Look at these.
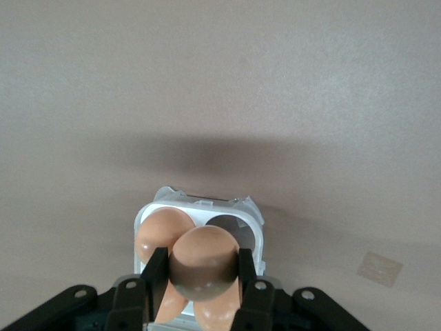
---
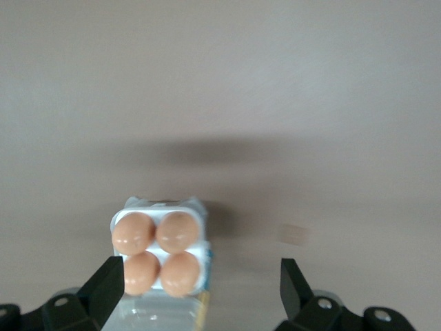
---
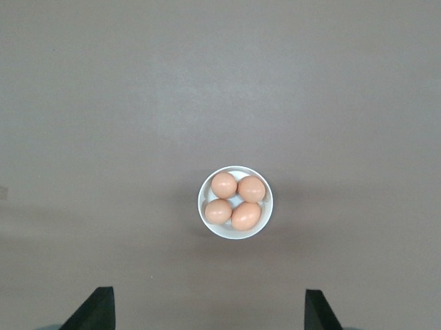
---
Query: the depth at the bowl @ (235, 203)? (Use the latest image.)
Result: Approximately 0.539 meters.
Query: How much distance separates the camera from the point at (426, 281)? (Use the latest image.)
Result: Approximately 0.565 meters.
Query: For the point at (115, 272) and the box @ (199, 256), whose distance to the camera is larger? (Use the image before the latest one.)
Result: The box @ (199, 256).
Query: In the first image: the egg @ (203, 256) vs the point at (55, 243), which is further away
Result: The point at (55, 243).
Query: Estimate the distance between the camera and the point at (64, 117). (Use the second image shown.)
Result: Approximately 0.309 meters.
